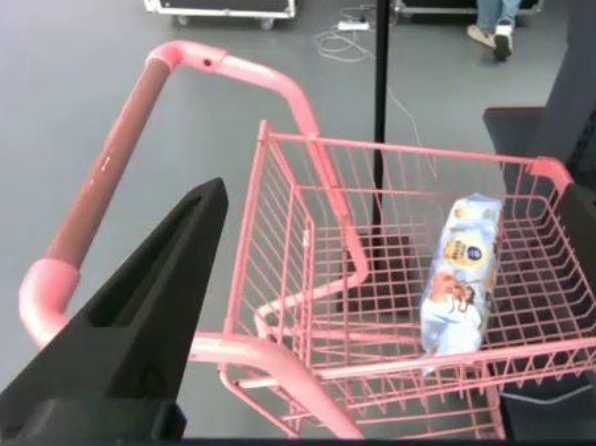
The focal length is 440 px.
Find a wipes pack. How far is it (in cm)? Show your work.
Location: (457, 302)
Endpoints: (429, 269), (494, 285)
Size in the image = √((494 − 429)² + (285 − 269)²) = 67 px
Physical size ≈ 8.3 cm
Depth = focal length × physical size ÷ size in the image = 440 × 8.3 ÷ 67 = 54.5 cm
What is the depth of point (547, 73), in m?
2.09
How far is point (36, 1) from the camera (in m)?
2.34
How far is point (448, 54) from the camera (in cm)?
213.5
